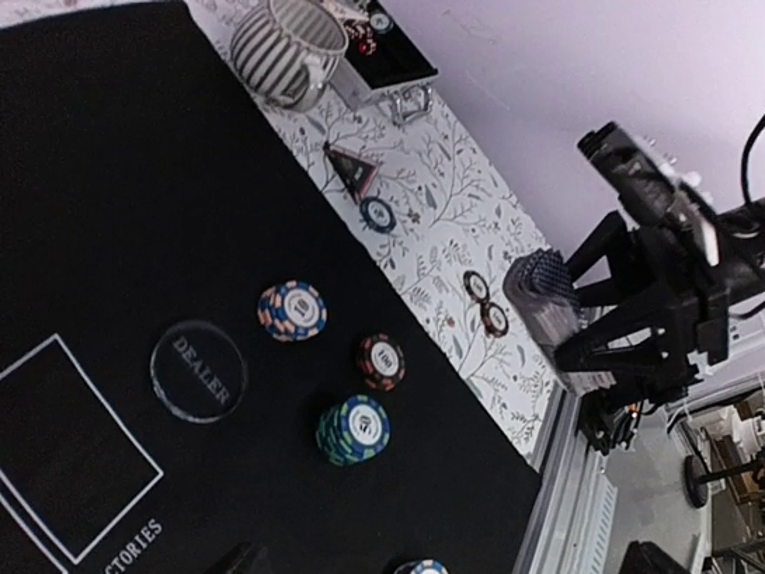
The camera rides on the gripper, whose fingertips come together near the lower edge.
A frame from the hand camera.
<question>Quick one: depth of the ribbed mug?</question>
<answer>32.6cm</answer>
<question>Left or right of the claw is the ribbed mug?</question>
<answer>left</answer>
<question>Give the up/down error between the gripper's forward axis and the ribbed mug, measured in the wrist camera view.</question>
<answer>15.2cm up</answer>
